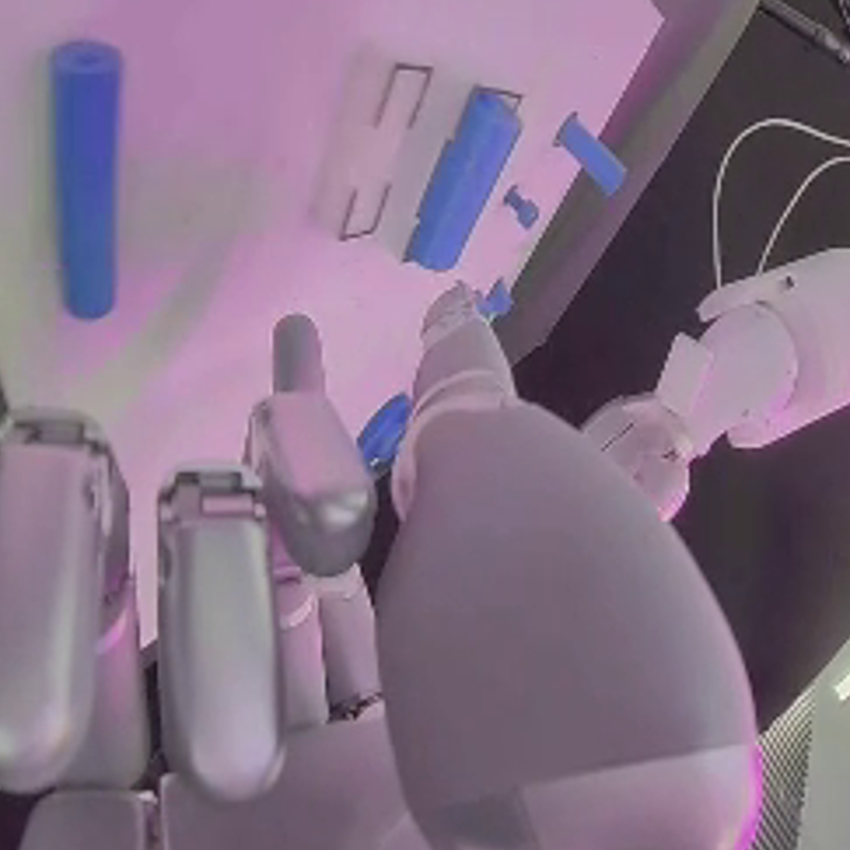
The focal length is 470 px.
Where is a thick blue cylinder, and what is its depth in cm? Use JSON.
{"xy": [85, 71], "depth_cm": 6.5}
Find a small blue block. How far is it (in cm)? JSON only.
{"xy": [575, 138], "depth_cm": 24.3}
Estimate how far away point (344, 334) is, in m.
0.239
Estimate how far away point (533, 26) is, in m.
0.173
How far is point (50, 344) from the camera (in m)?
0.108
